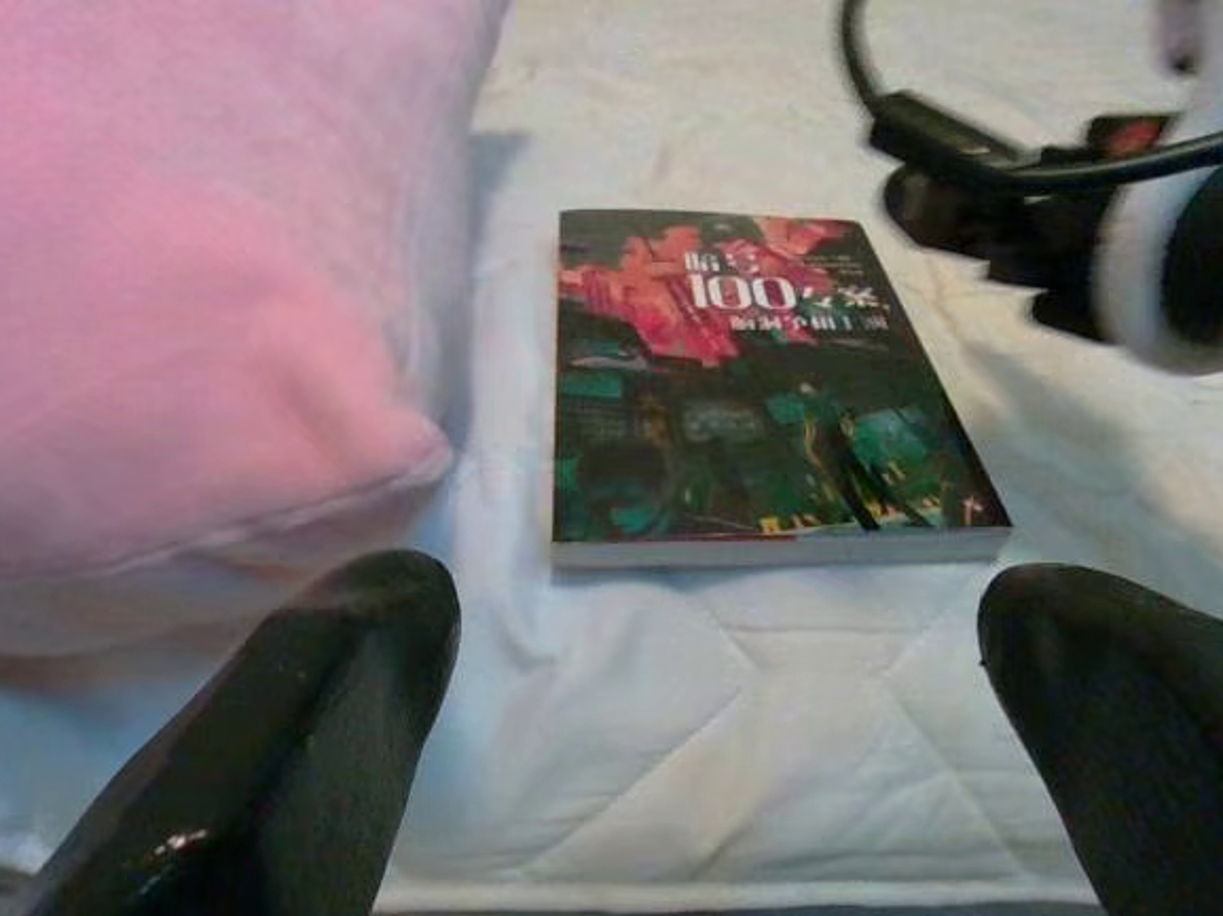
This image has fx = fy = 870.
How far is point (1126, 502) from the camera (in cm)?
30.4
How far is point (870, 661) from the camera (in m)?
0.258
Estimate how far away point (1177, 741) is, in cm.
6.9
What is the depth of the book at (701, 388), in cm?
31.4
